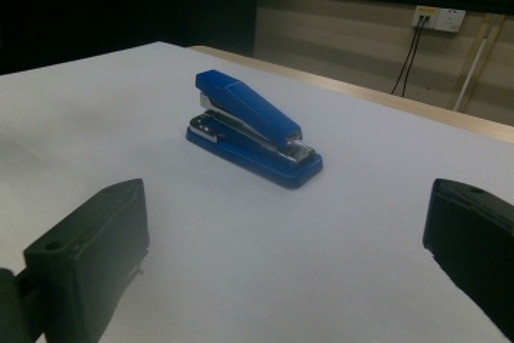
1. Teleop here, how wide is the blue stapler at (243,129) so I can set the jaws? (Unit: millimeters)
57 mm.
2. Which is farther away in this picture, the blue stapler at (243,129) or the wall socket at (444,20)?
The wall socket.
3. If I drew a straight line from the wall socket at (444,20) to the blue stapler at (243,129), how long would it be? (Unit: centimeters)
128.5 cm.
